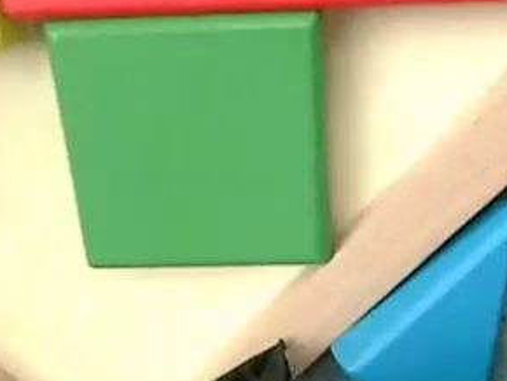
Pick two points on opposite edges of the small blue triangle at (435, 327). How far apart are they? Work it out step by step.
True size ≈ 2.0 cm
Edges: (368, 314), (494, 339)
Apparent size = √((494 − 368)² + (339 − 314)²) = 128 px
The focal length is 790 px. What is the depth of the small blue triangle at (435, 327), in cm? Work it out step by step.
Depth = focal length × true size / apparent size = 790 × 2.0 / 128 = 12.3 cm
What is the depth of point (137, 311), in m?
0.126
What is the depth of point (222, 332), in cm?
12.4
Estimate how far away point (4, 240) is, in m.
0.122
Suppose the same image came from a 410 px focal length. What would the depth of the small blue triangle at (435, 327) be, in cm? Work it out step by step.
Depth = focal length × true size / apparent size = 410 × 2.0 / 128 = 6.4 cm
